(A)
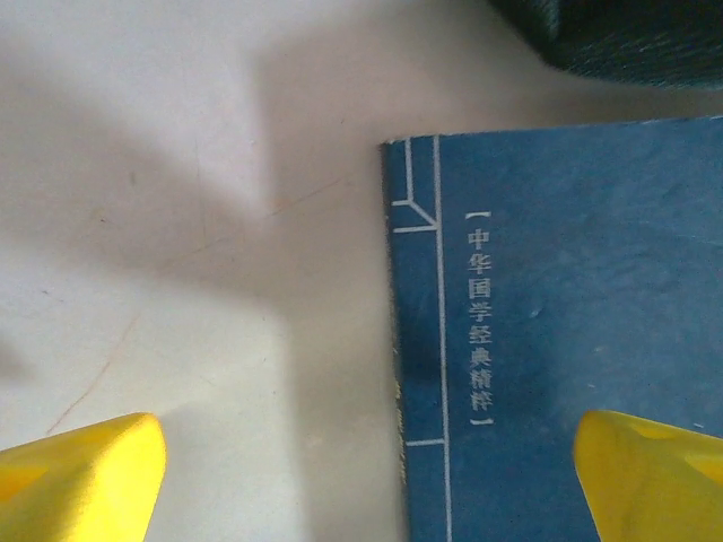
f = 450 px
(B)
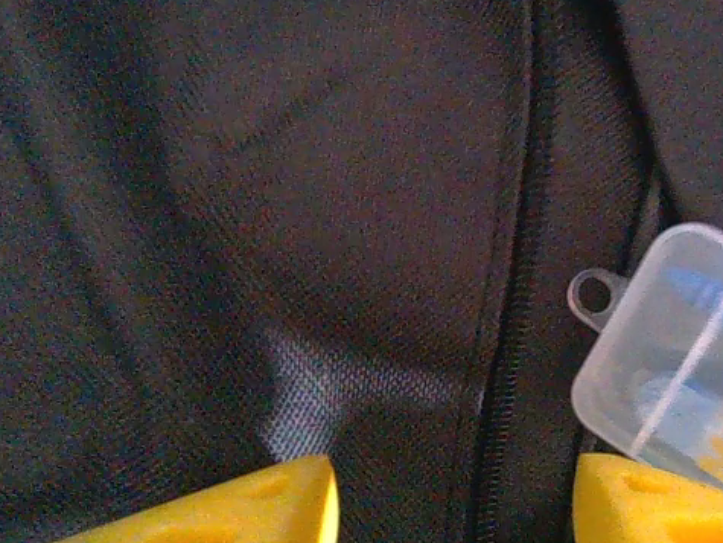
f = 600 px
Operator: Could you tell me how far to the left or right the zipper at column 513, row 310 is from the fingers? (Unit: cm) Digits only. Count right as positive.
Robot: +1.1
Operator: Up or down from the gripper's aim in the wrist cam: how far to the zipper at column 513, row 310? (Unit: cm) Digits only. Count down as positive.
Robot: -1.6
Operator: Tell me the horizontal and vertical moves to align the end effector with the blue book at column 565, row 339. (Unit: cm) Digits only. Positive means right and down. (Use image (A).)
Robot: [+4.4, -1.5]
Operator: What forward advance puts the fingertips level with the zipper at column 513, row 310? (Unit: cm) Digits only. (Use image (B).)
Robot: 2.7
